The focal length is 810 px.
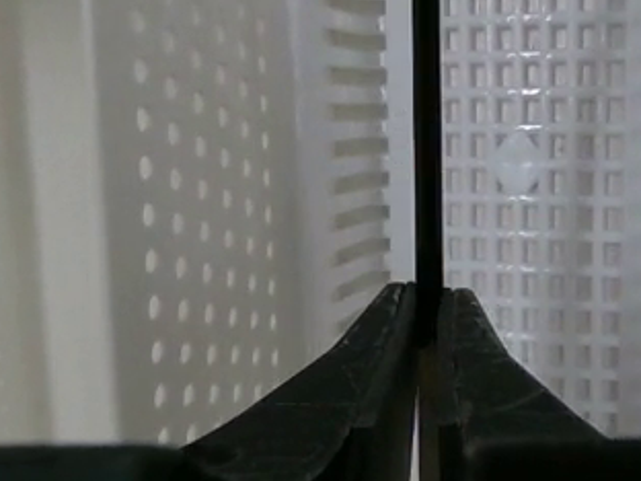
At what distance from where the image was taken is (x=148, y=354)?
16.5 centimetres

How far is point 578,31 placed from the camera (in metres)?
0.20

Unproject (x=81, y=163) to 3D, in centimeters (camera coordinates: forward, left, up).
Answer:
(27.4, 7.6, 2.5)

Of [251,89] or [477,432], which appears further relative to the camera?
[251,89]

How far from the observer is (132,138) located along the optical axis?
0.16m

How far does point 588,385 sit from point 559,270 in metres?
0.03

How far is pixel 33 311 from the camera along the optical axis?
0.29 meters

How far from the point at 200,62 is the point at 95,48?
3.0 cm

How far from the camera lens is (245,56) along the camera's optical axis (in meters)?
0.19

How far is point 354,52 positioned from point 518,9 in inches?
1.78

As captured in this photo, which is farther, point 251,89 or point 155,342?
point 251,89

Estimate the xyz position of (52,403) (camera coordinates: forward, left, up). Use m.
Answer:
(0.296, 0.090, -0.056)

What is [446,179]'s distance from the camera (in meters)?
0.22

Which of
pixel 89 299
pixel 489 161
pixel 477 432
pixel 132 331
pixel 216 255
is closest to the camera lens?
pixel 477 432

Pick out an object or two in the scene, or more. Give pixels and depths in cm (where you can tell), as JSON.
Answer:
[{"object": "thin dark stick", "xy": [418, 21]}, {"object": "perforated basket tray", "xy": [584, 21], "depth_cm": 19.8}]

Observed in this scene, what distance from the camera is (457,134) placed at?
219 millimetres

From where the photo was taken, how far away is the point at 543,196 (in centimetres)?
21.0

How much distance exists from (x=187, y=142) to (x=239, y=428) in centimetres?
9.5
